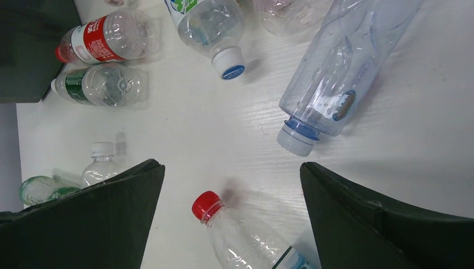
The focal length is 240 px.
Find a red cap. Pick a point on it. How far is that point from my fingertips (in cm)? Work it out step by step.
Where the fingertips would meet: at (231, 163), depth ≈ 14.9 cm
Red cap: at (208, 204), depth ≈ 25.5 cm
Ahead = object depth − fingertip depth = 25.5 − 14.9 = 10.6 cm
Right of the fingertips ≈ -2.6 cm
Down from the fingertips ≈ 5.7 cm
Straight-line distance = √(ahead² + right² + down²) = √(10.6² + (-2.6)² + 5.7²) = 12.3 cm
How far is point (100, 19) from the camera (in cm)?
32.0
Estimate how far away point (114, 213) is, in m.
0.089
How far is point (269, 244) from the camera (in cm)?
24.9
